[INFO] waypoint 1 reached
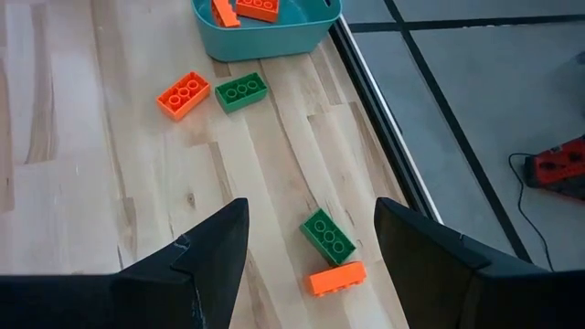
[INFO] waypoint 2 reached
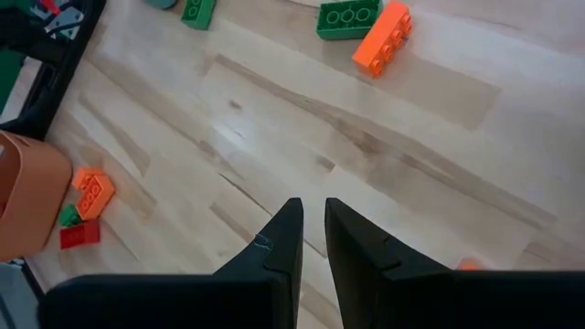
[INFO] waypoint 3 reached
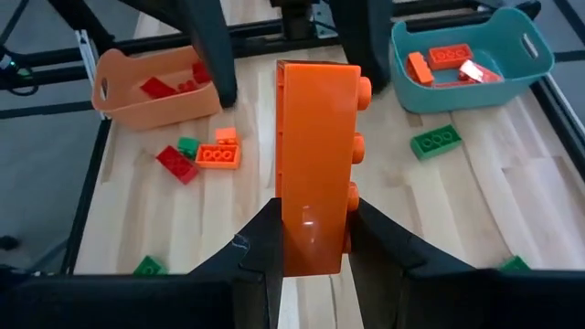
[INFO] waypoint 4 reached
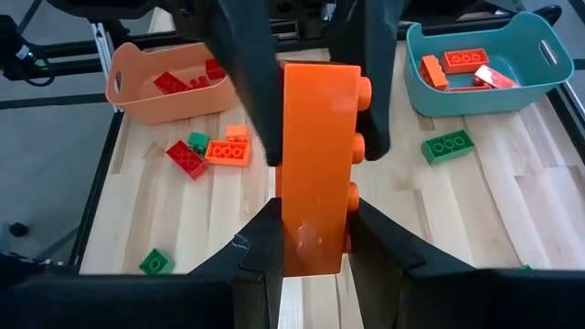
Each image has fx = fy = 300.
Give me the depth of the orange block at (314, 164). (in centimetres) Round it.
About 8 cm.
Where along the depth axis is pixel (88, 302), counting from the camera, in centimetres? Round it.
Close to 3 cm.
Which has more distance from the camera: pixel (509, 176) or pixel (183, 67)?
It would be pixel (183, 67).
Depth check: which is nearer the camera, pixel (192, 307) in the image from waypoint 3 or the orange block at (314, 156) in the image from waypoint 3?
It looks like pixel (192, 307) in the image from waypoint 3 is nearer.
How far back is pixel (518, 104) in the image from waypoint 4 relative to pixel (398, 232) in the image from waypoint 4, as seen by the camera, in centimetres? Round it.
About 36 cm.
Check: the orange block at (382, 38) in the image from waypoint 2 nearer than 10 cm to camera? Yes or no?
no
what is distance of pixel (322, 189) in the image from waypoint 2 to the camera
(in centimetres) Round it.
Maybe 31 cm.
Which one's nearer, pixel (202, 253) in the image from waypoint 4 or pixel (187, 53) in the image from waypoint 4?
pixel (202, 253) in the image from waypoint 4
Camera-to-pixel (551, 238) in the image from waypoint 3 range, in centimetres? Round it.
38 cm from the camera.
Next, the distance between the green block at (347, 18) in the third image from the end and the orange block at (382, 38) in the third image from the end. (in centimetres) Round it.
6 cm
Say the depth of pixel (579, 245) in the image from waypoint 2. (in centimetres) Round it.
I'd say 22 cm.
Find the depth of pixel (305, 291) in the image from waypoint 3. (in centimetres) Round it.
I'd say 38 cm.
